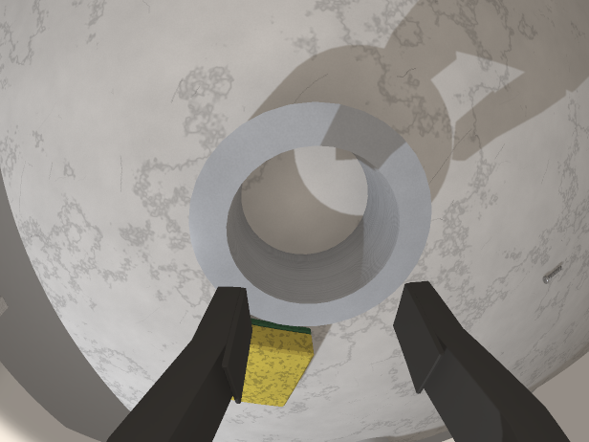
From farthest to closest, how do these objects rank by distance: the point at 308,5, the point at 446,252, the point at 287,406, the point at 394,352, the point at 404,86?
the point at 287,406 > the point at 394,352 > the point at 446,252 > the point at 404,86 > the point at 308,5

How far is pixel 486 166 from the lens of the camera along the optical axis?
0.500 feet

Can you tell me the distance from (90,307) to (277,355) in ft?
0.583

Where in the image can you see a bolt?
(546, 277)

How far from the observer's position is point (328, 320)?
13.4 centimetres

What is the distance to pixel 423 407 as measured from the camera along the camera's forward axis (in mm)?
296

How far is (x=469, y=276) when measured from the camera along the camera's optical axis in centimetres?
19.2

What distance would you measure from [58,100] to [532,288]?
465 millimetres

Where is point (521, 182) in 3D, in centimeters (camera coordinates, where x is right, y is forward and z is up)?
(18.2, 15.8, 3.2)

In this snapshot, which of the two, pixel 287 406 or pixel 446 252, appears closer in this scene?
pixel 446 252

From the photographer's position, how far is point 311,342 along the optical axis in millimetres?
186

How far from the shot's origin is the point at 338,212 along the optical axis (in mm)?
161

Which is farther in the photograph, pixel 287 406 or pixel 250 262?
pixel 287 406

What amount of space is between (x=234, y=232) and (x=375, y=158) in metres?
0.073

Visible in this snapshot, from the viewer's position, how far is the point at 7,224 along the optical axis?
102.7cm

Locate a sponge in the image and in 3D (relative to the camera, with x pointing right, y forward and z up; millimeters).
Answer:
[275,362], at (-13, 176, -103)

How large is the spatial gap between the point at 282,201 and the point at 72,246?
0.568 feet

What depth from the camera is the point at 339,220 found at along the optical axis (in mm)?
163

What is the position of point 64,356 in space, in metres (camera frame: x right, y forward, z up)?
(-2.086, 1.558, -1.226)
